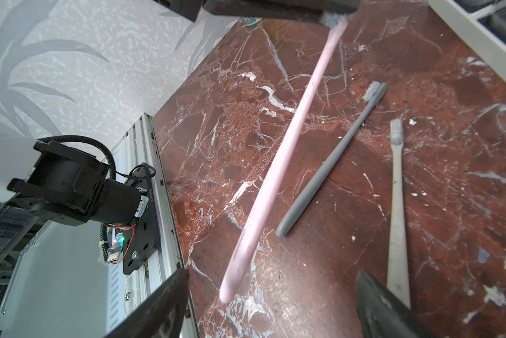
### Sideways and up-down adjustment to point the claw at the pink handle?
Left: 8 millimetres, up: 18 millimetres.

### What advance is still needed to bring the fingertips level with the pink handle?
22 millimetres.

